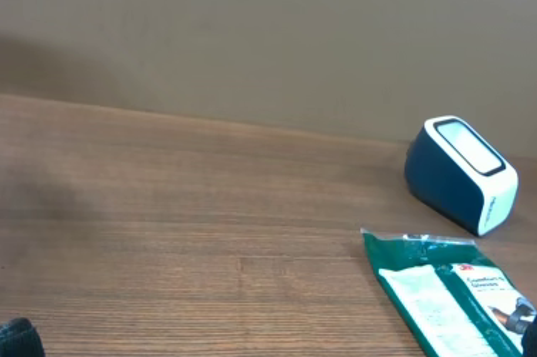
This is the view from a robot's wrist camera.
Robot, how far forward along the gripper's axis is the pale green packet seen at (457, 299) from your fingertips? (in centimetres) 22.9 centimetres
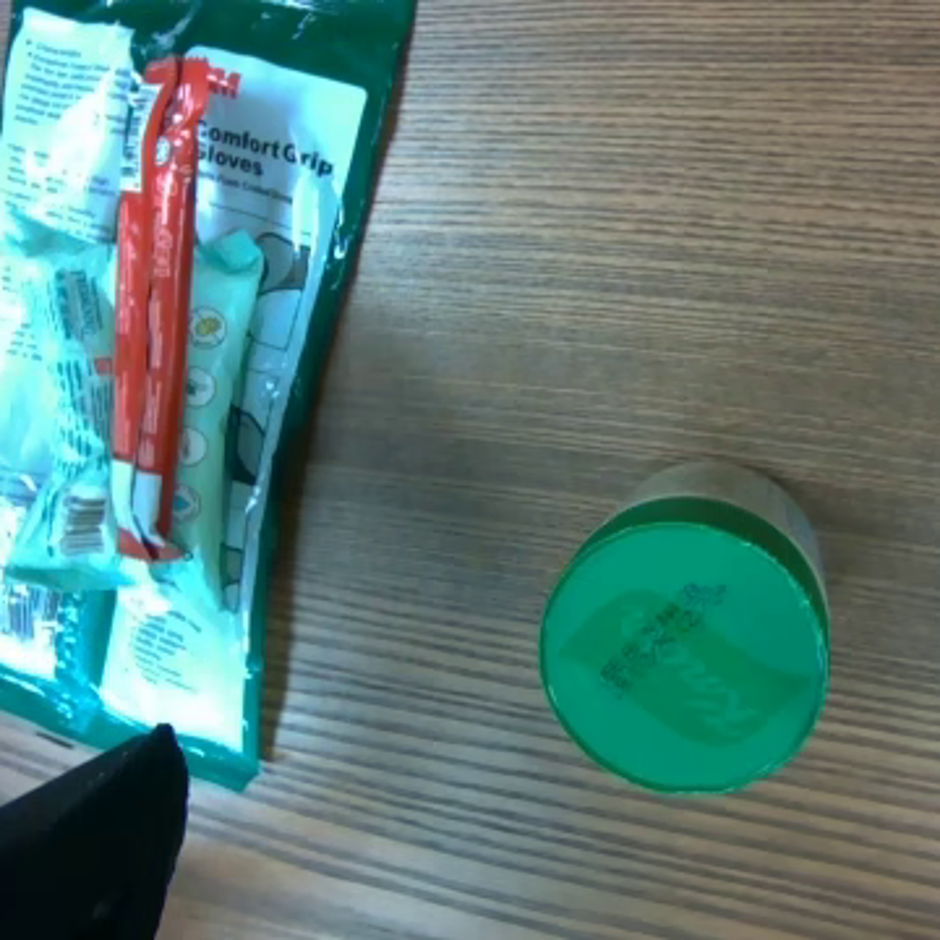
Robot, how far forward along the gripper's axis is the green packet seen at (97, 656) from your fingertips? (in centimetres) 18.7 centimetres
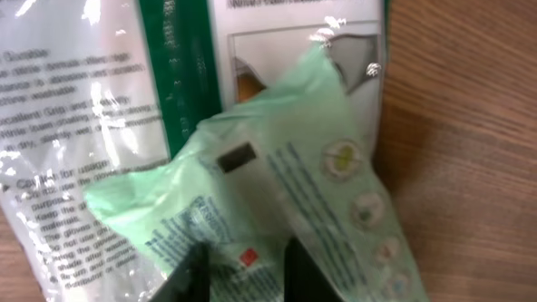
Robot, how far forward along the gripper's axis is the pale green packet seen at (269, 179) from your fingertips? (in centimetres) 1.1 centimetres
